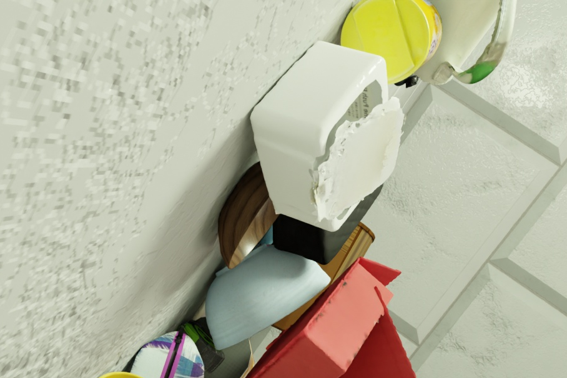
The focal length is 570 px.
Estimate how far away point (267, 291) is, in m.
0.61
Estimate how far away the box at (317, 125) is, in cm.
39.9
